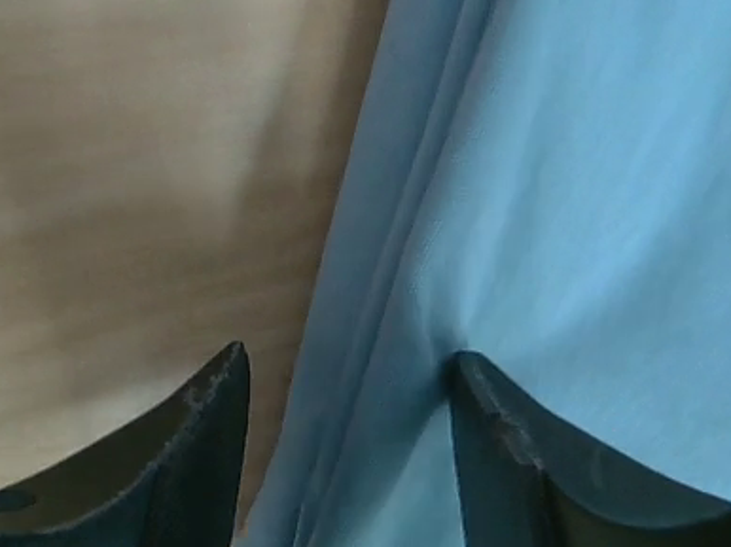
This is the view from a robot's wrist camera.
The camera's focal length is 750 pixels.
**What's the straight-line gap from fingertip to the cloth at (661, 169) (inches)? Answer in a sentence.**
The separation between the fingertips and the cloth measures 3.3 inches.

